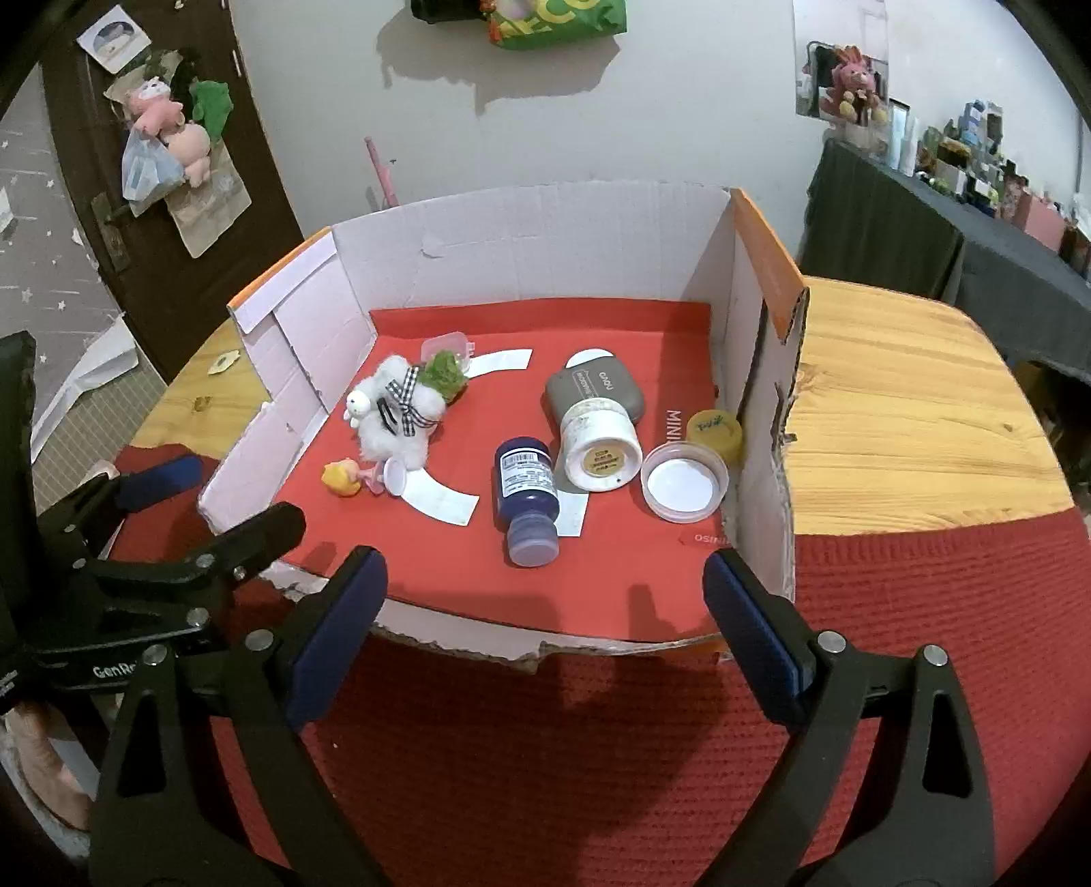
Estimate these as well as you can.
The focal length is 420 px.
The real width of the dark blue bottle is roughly 27 mm.
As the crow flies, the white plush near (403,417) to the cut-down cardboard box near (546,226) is 144 mm.
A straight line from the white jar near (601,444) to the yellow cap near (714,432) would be 64 mm long.
